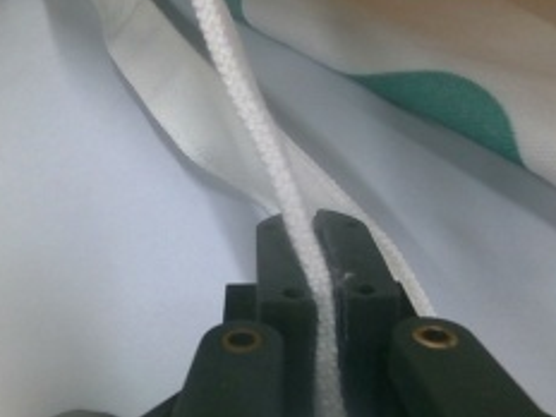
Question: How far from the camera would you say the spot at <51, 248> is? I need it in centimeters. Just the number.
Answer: 15.3

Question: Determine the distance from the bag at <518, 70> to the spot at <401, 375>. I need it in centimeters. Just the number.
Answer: 8.1

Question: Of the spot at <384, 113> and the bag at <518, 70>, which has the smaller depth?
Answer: bag at <518, 70>

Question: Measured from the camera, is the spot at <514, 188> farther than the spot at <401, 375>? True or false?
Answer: true

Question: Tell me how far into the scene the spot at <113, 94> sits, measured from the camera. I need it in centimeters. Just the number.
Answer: 18.4

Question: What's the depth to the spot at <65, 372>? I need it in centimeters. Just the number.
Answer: 12.8

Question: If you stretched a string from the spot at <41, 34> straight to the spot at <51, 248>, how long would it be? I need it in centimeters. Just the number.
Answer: 11.6

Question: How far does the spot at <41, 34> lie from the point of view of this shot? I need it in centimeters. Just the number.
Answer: 22.2

